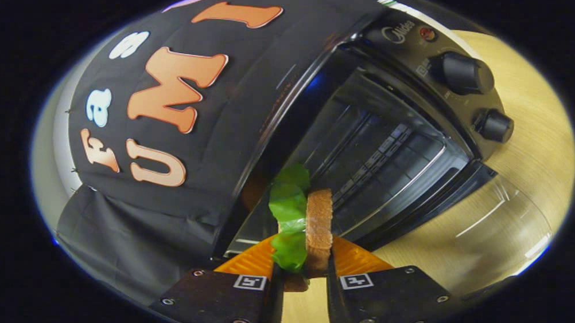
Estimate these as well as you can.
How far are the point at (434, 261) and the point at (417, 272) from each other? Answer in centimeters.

12.7cm

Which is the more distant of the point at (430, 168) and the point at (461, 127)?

the point at (430, 168)

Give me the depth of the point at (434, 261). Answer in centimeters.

12.0cm

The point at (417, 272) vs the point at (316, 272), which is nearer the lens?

the point at (417, 272)

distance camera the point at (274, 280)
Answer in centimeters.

7.4cm

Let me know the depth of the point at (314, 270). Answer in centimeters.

9.3cm

